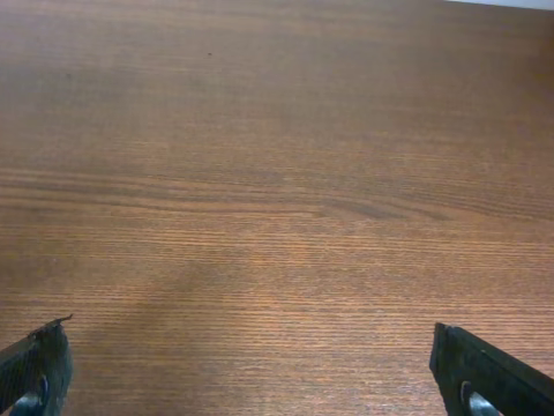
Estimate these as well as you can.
Q1. In terms of distance from the camera, does the spot at [465, 378] exceed the spot at [180, 229]?
a) Yes b) No
A1. b)

Q2. Is the spot at [337, 343] less than 3 inches from the camera?
a) Yes b) No
A2. b)

Q3. Please report how much more distance separates the camera from the spot at [539, 301] than from the spot at [223, 350].
a) 1.0 inches b) 1.4 inches c) 2.1 inches
A3. c)

Q4. Give the depth of the spot at [533, 252] relative to the camera.
a) 11.3 inches b) 19.0 inches
A4. a)

Q5. Say the depth of the spot at [388, 22].
a) 19.9 inches b) 10.6 inches
A5. a)

Q6. I want to know how far the spot at [223, 350] is from the spot at [180, 229].
a) 3.4 inches b) 1.6 inches c) 0.7 inches
A6. a)

